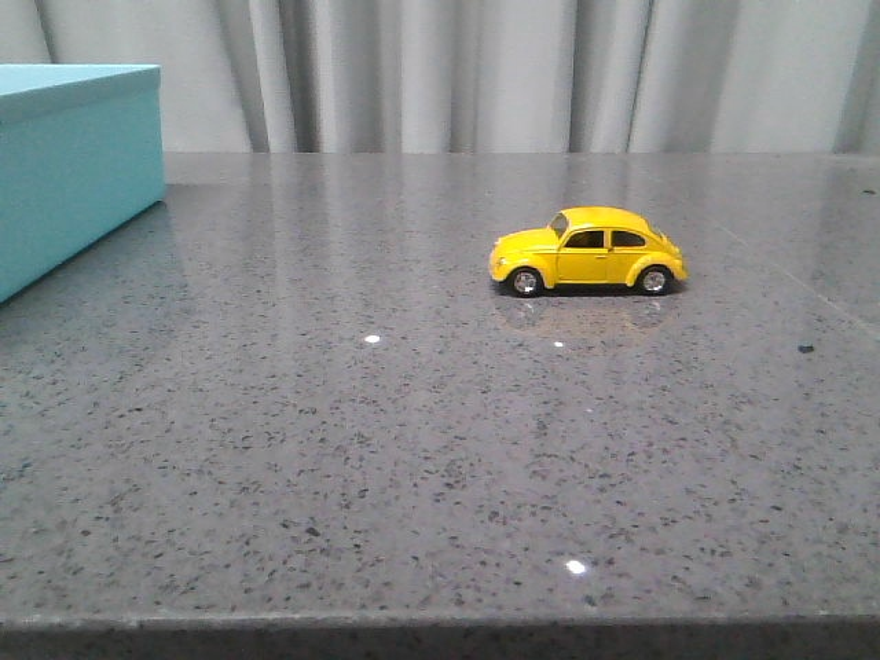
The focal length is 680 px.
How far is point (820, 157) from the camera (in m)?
0.757
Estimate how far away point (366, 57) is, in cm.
77.1
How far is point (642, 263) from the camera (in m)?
0.355
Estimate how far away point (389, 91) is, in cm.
82.9
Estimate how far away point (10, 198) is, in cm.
34.4
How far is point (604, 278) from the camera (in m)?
0.356
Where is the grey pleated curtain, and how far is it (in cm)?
(241, 77), 78.9 cm
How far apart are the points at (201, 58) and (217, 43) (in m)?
0.024
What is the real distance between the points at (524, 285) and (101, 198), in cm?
28.3
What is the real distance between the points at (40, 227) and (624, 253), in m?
0.317
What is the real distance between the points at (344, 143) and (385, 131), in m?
0.096
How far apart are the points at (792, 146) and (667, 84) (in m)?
0.168
